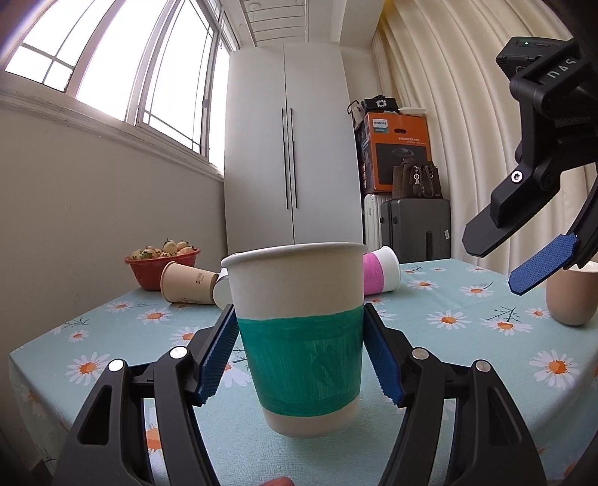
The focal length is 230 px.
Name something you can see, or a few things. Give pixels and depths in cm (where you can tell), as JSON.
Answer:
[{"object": "daisy tablecloth", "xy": [467, 337], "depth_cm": 18.0}, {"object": "green band", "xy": [299, 337]}]

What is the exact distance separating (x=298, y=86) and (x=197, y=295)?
1.815 meters

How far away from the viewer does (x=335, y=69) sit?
4.828 ft

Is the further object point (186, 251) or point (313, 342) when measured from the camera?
point (186, 251)

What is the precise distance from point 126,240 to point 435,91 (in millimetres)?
1729

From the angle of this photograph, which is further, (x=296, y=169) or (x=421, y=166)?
(x=296, y=169)

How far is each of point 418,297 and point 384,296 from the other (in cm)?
5.3

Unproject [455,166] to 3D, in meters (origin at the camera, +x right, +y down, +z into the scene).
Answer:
(0.838, -0.453, 0.988)

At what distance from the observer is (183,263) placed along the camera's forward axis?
0.425 metres

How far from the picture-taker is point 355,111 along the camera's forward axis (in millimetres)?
1429

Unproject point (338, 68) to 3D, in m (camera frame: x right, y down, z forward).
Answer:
(0.311, -1.510, 1.469)

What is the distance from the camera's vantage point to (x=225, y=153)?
1.596 m

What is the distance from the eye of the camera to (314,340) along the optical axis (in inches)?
3.33

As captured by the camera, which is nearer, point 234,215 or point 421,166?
point 421,166

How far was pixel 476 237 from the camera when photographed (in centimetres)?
7.8

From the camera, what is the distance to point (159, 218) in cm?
88.5

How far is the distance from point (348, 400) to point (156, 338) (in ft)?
0.772

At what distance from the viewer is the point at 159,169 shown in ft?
2.813
